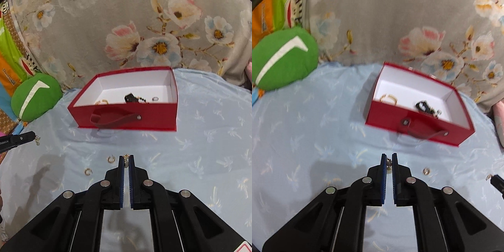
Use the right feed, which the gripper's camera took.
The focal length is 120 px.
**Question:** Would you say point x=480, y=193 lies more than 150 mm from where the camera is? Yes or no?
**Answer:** yes

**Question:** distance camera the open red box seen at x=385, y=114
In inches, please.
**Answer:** The depth is 11.5 in.

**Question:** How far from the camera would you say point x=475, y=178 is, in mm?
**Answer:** Approximately 264 mm.

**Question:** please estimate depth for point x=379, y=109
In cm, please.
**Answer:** Its depth is about 28.1 cm.

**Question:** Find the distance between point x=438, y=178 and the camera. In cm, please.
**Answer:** The depth is 25.6 cm.

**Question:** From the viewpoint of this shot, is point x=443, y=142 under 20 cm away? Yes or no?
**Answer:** no

